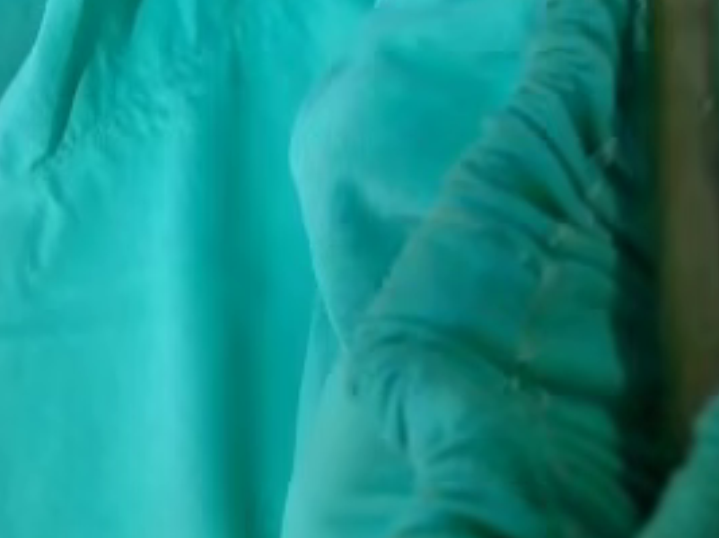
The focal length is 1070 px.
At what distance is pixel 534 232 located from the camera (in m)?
0.077

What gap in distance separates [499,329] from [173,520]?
0.448ft

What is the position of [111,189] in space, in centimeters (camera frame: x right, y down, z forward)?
(-4.7, -1.6, 21.5)

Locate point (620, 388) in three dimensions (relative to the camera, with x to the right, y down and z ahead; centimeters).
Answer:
(2.0, 0.9, 7.9)

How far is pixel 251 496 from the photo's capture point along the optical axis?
195 millimetres

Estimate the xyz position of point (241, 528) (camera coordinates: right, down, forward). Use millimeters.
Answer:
(-20, 45, 194)

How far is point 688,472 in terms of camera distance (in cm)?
6.7

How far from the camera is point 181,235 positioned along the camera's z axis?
20.6 centimetres

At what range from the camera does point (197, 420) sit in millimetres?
201

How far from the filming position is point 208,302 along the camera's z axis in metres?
0.203

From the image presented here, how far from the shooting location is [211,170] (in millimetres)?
204

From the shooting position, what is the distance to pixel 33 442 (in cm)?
21.5

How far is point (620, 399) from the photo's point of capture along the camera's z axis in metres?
0.079

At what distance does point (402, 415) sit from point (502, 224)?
1.6 centimetres
